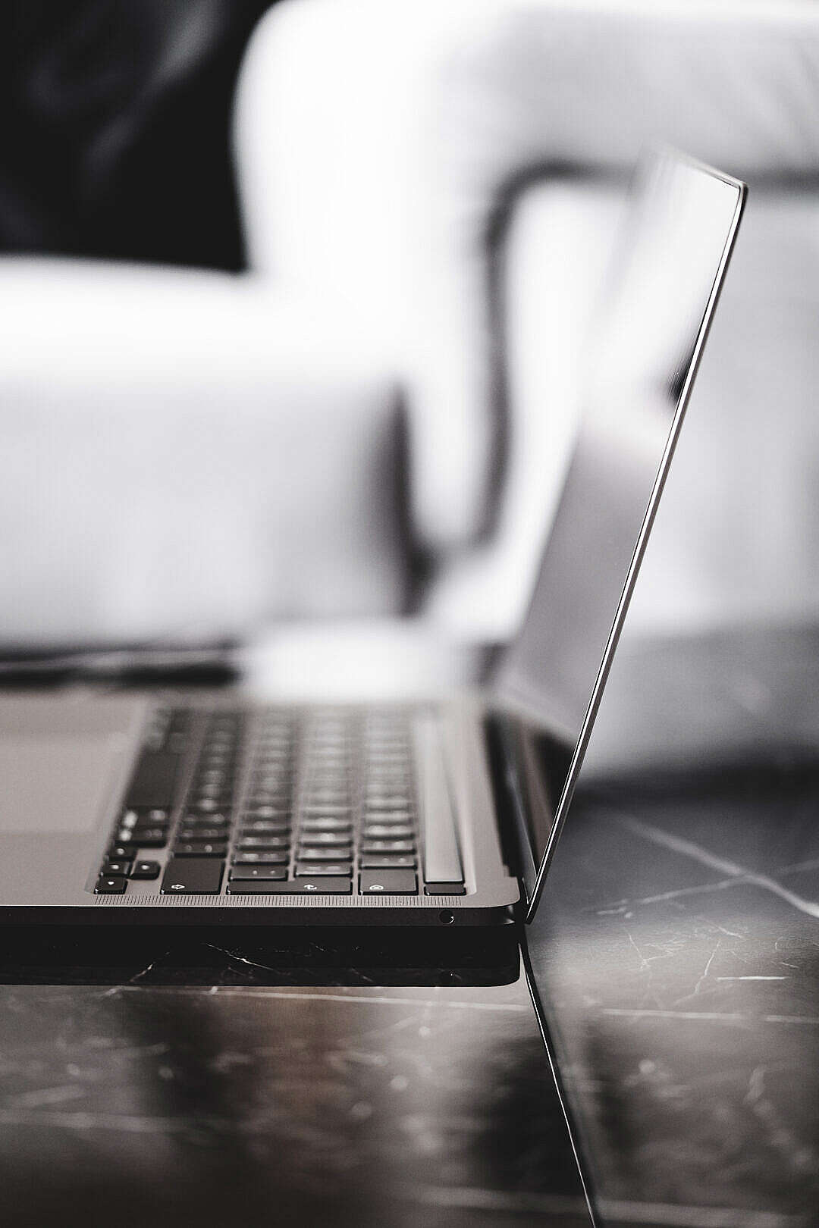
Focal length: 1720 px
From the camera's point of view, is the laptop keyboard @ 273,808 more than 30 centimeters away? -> yes
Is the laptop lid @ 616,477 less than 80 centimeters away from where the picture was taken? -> yes
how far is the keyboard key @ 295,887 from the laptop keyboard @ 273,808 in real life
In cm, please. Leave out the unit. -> 4.5
